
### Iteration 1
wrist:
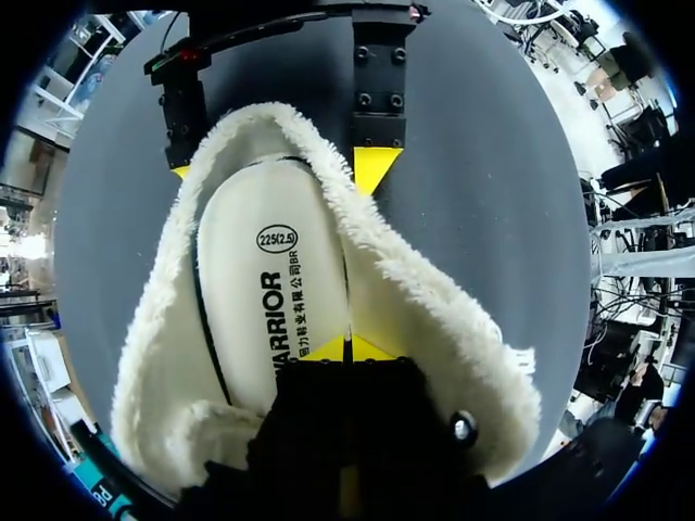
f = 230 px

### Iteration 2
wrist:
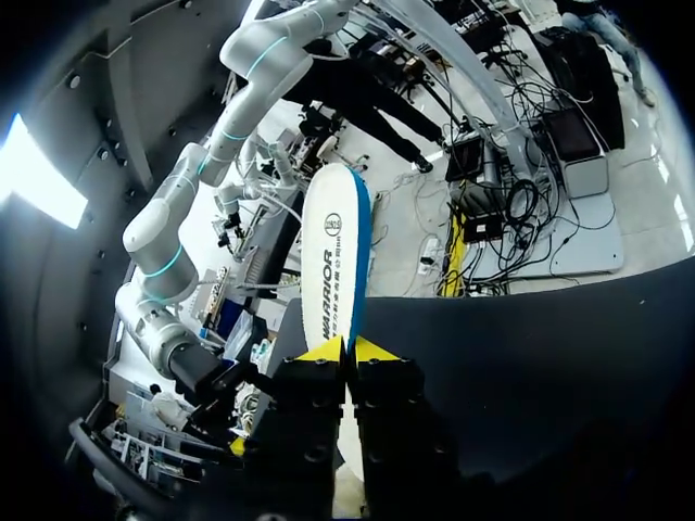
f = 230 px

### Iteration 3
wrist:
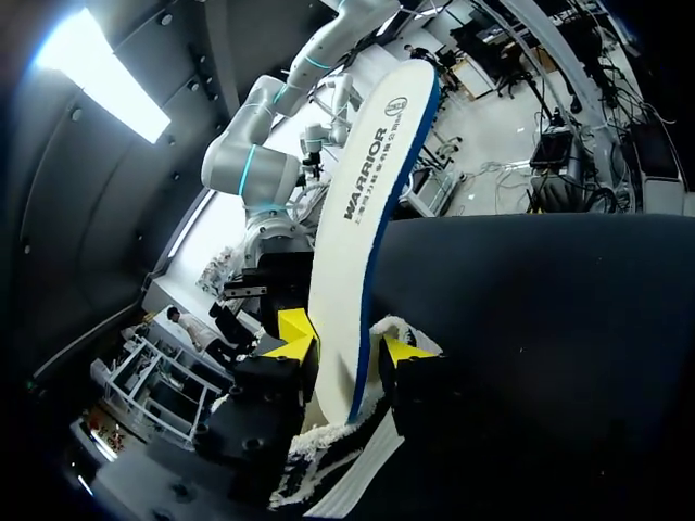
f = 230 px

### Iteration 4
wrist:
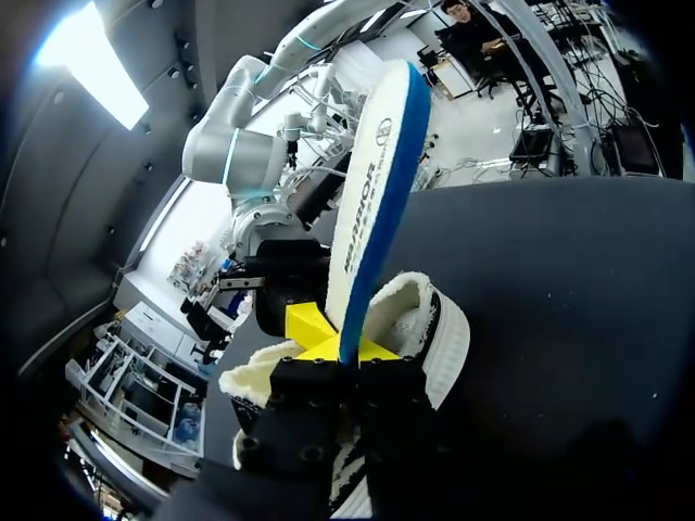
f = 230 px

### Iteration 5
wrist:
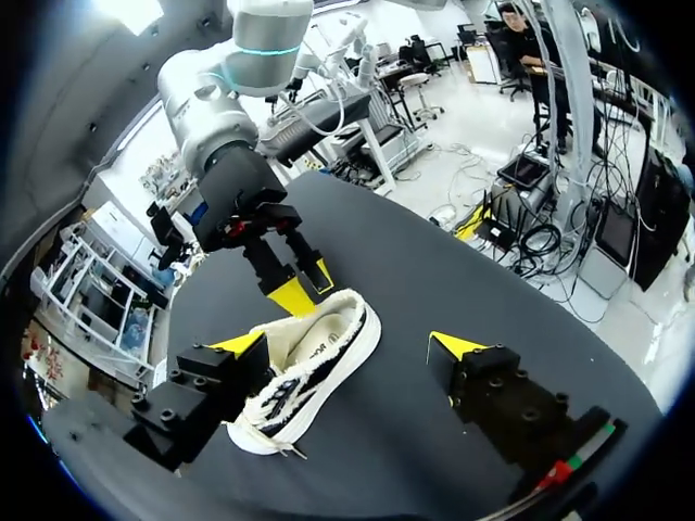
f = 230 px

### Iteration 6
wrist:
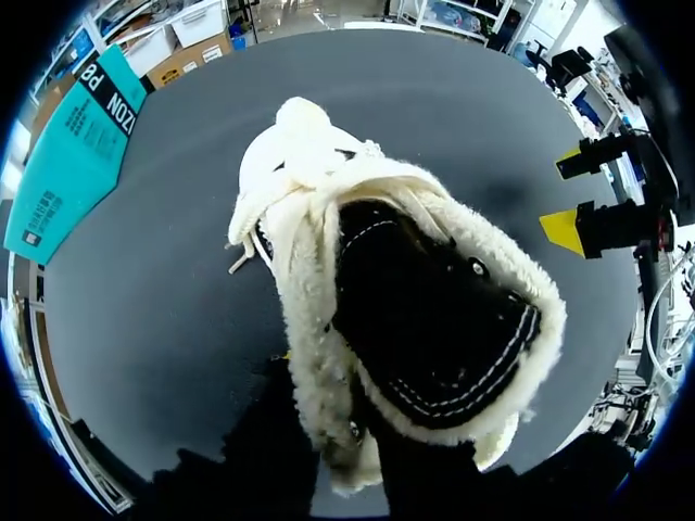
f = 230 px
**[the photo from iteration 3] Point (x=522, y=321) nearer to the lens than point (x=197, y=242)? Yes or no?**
Yes.

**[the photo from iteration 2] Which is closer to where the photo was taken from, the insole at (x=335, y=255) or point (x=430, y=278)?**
The insole at (x=335, y=255).

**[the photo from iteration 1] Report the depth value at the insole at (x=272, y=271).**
~8.9 cm.

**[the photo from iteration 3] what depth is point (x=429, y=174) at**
~162.2 cm.

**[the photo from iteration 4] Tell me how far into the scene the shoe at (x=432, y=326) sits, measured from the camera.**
~12.4 cm.

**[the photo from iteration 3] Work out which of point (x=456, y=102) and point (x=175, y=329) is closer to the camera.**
Point (x=175, y=329).

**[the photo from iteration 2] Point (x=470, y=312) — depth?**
~24.2 cm.

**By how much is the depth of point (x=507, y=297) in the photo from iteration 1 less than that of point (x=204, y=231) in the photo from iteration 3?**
378.4 cm.

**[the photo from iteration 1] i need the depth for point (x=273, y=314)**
~8.8 cm.

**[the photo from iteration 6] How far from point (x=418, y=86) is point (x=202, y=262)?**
~28.0 cm.

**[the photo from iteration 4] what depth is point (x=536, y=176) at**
~16.1 cm.

